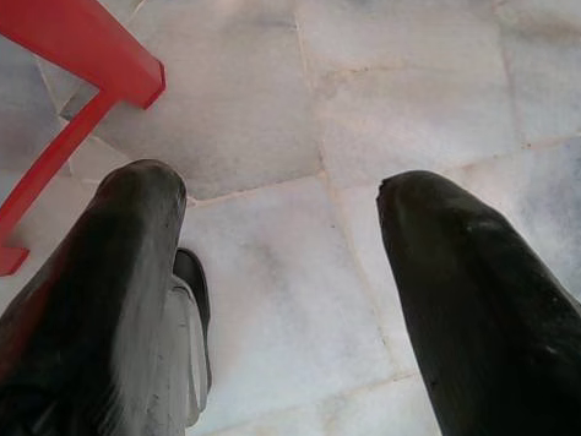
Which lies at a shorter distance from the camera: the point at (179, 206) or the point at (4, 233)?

point at (179, 206)

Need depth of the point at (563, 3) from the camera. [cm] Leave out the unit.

67.4

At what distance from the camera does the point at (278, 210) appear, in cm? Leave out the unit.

63.2

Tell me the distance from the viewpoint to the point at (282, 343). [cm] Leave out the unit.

63.9

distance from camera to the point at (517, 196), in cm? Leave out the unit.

67.8

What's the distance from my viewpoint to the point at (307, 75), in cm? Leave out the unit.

62.9

